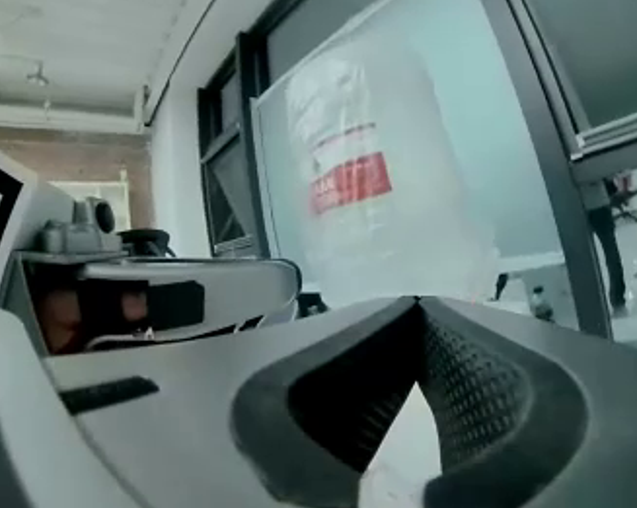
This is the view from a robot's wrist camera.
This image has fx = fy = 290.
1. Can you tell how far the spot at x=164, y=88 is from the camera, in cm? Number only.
261.0
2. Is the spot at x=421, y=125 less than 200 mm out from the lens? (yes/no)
no
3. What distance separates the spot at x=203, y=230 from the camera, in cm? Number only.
264.7
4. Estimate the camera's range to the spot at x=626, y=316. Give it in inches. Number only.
26.9
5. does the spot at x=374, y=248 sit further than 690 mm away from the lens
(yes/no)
no
